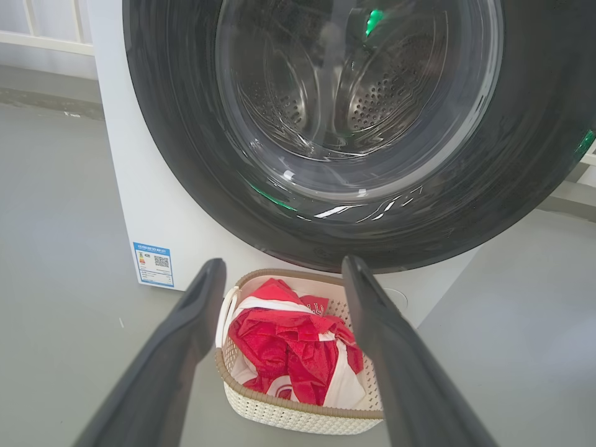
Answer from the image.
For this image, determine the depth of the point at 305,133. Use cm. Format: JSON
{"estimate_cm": 44.6}
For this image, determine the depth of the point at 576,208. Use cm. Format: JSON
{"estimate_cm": 139.7}
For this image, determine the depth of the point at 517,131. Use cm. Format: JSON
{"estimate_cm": 33.4}
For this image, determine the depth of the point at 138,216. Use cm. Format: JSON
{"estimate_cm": 52.0}
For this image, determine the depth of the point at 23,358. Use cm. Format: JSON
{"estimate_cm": 48.4}
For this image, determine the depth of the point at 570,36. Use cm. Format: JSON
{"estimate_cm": 27.9}
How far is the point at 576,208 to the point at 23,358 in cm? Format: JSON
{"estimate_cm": 203.3}
